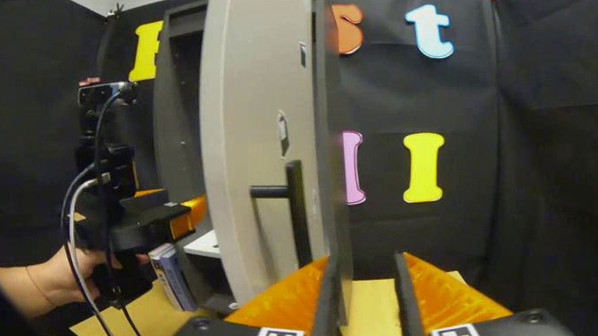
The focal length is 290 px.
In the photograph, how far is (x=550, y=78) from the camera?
57.5cm

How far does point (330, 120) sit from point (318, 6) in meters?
0.24

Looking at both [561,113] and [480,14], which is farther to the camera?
[480,14]

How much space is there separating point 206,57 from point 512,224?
1166 millimetres

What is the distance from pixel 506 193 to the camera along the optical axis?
89.5 cm

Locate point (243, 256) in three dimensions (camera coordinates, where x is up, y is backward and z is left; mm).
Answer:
(-58, -154, 34)

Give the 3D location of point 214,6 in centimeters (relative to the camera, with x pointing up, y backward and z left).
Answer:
(10.3, -13.6, 5.6)

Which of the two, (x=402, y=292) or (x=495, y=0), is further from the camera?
(x=495, y=0)

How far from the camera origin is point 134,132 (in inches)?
36.66

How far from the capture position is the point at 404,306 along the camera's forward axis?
3.68 inches

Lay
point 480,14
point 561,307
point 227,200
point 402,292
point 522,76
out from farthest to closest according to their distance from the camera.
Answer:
point 480,14
point 522,76
point 561,307
point 227,200
point 402,292

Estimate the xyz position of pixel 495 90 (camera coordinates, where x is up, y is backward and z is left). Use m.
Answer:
(0.346, -0.900, -0.795)

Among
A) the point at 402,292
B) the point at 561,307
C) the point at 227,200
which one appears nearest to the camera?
the point at 402,292

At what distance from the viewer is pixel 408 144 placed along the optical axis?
97.6 centimetres

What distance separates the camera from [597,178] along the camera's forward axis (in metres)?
0.42

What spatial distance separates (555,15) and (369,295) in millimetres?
1180

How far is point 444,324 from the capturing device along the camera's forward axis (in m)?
0.07

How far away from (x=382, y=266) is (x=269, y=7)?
1.12m

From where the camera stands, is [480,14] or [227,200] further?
[480,14]

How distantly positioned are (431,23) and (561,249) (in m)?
1.08

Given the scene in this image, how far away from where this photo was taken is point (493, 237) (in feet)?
3.20

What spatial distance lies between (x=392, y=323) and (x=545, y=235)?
0.60m

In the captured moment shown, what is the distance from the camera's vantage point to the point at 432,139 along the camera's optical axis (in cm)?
96.4
